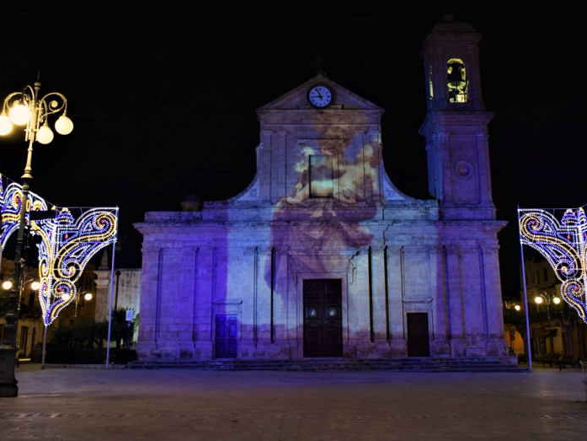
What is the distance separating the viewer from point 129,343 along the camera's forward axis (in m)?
33.5

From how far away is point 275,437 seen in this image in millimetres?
8090

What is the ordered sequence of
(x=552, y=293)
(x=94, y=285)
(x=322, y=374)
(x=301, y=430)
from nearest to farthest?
1. (x=301, y=430)
2. (x=322, y=374)
3. (x=552, y=293)
4. (x=94, y=285)

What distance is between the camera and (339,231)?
30.6m

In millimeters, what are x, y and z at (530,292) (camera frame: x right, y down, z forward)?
(24297, 7351, 62120)

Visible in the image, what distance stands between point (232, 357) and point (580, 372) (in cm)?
1558

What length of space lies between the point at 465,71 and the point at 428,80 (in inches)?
83.0

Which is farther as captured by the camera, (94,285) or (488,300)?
(94,285)

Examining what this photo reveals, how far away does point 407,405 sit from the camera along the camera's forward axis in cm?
1180

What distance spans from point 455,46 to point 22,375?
83.1 feet

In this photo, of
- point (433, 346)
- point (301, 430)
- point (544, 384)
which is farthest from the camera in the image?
point (433, 346)

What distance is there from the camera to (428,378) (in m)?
21.2

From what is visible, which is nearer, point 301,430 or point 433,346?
point 301,430

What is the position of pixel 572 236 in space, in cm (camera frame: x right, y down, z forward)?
(1260, 72, 2727)

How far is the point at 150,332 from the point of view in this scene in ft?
98.4

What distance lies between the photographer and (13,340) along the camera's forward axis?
1411 centimetres

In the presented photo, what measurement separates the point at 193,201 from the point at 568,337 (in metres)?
31.7

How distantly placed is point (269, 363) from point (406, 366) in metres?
6.24

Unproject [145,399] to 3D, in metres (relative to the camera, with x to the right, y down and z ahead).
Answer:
(-3.10, 3.74, 13.04)

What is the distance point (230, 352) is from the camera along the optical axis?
3000cm

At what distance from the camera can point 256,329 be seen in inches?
1176

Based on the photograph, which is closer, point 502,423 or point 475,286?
point 502,423

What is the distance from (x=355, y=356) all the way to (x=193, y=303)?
828cm
